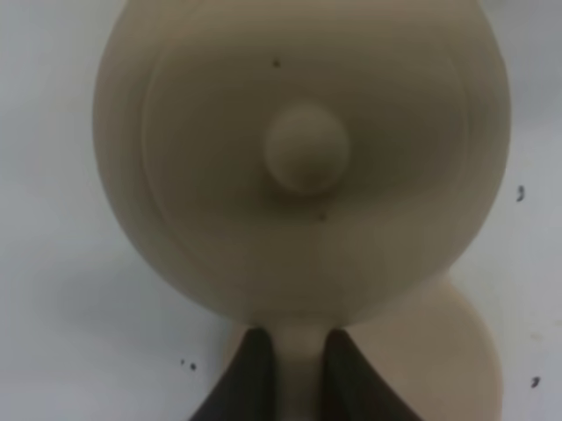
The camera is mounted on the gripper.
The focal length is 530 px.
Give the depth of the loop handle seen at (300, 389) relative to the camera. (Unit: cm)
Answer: 10.8 centimetres.
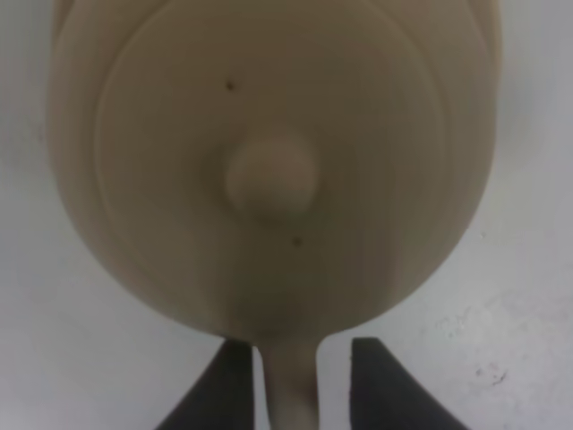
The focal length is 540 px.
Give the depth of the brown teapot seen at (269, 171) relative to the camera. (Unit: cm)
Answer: 8.2 centimetres.
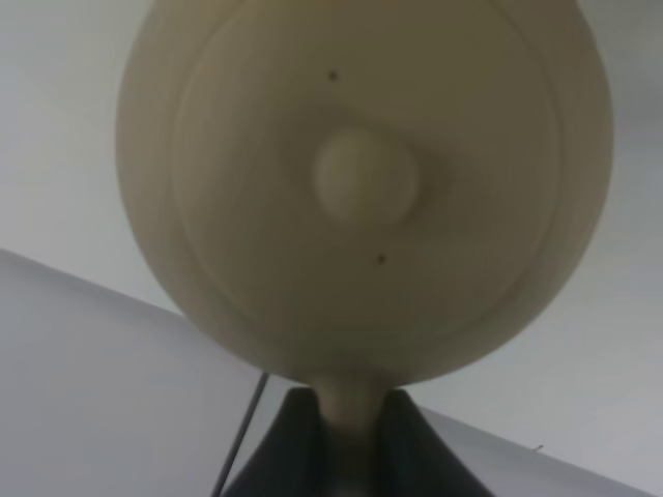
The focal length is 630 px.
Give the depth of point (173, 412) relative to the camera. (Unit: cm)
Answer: 35.2 centimetres.
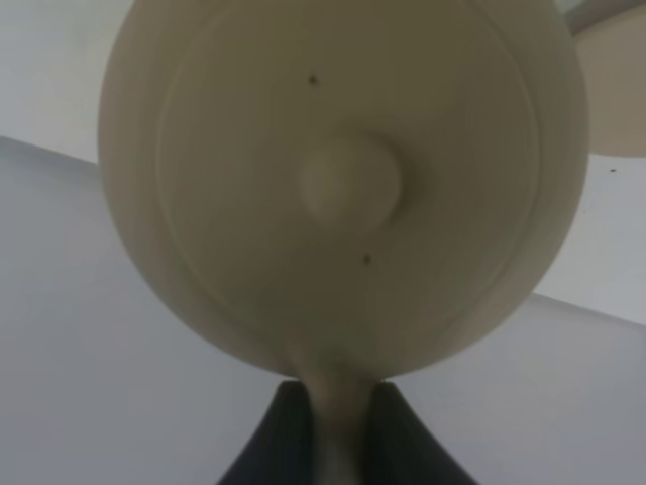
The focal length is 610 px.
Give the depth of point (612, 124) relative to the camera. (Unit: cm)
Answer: 24.0 centimetres.
